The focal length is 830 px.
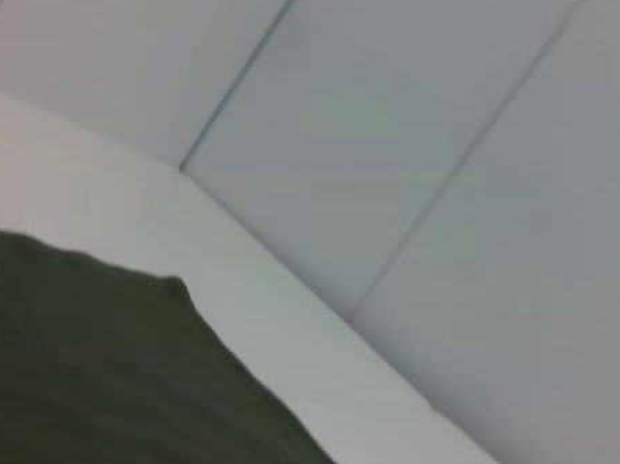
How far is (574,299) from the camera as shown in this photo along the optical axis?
97.3cm

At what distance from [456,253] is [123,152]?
482 millimetres

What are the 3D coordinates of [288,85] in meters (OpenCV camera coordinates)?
(-0.033, -0.220, 1.254)

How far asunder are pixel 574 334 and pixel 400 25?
48.8 cm

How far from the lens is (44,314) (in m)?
0.564

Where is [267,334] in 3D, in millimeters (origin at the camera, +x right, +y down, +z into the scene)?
(-43, 104, 839)

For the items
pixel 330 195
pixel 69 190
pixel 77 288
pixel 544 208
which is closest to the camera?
pixel 77 288

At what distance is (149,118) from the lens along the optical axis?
4.038ft

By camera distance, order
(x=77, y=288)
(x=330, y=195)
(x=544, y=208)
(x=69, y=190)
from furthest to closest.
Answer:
(x=330, y=195)
(x=544, y=208)
(x=69, y=190)
(x=77, y=288)

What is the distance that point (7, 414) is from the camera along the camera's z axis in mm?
434

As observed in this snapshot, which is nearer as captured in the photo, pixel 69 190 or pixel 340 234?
pixel 69 190

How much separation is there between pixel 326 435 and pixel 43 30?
0.647 metres

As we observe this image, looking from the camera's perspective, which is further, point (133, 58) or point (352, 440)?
point (133, 58)

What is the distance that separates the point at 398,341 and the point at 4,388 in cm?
68.9

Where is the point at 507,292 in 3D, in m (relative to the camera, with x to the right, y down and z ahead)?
(0.239, 0.073, 1.017)

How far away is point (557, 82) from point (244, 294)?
46.8 centimetres

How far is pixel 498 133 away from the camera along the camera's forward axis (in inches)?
41.85

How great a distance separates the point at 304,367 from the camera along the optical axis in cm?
81.6

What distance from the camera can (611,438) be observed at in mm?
921

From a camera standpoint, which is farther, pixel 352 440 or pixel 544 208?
pixel 544 208

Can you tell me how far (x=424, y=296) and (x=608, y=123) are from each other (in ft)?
0.992

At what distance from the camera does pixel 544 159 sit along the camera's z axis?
3.364 feet

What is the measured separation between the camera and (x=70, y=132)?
1090 mm
